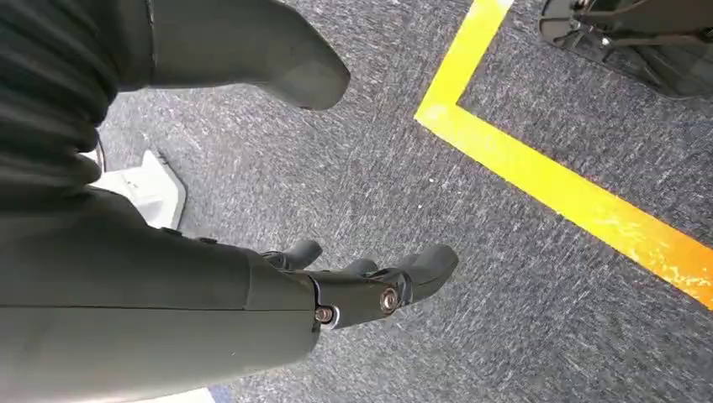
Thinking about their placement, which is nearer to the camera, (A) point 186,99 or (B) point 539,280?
(B) point 539,280

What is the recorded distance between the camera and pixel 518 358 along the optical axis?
61.7cm

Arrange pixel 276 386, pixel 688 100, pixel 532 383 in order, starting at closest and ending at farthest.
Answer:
1. pixel 688 100
2. pixel 532 383
3. pixel 276 386

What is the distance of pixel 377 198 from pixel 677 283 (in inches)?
19.07

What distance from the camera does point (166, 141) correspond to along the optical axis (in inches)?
50.02

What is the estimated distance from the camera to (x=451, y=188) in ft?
2.12

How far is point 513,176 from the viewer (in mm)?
579

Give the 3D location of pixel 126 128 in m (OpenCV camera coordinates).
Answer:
(-0.937, -0.310, 1.467)

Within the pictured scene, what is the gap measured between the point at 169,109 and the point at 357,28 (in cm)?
81.2

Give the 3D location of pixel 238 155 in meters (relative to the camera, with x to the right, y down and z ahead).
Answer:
(-0.335, -0.137, 1.025)

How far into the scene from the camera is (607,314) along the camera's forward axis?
1.727 feet

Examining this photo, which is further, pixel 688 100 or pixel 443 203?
pixel 443 203

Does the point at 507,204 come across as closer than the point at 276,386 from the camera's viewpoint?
Yes

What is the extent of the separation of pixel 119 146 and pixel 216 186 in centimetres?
74.8

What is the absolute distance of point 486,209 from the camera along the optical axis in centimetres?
61.4

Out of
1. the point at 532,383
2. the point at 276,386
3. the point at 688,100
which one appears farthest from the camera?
the point at 276,386

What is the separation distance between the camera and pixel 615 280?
51.3cm

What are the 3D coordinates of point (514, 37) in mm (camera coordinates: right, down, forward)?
(238, -253, 547)

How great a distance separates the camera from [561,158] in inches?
21.01

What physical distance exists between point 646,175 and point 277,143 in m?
0.74

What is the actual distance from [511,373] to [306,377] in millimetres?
570

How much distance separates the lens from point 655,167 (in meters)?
0.47

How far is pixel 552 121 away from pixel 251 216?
2.572 feet
